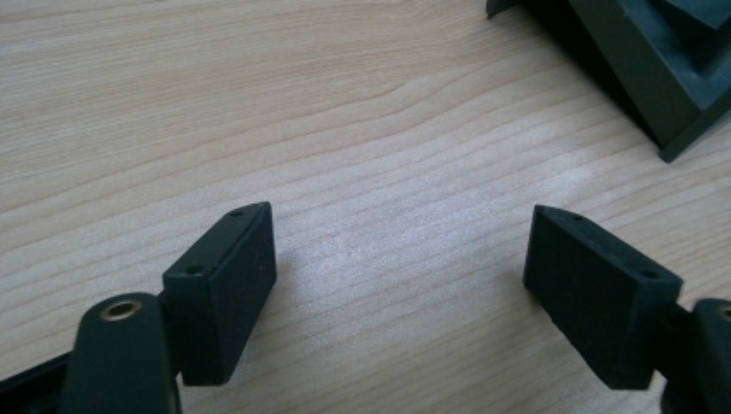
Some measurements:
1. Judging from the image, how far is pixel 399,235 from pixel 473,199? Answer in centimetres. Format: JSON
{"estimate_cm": 2.8}
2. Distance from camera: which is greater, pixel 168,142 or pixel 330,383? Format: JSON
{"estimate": "pixel 168,142"}
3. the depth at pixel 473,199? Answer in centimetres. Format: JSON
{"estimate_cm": 12.3}
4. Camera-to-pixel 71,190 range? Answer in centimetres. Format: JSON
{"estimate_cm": 12.1}
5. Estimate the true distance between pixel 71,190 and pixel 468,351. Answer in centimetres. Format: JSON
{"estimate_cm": 13.3}
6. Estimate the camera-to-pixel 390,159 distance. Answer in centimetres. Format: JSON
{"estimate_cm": 12.9}
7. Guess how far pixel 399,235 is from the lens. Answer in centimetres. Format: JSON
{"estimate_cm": 11.6}
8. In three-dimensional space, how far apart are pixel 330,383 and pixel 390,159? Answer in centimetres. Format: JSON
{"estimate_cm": 7.2}
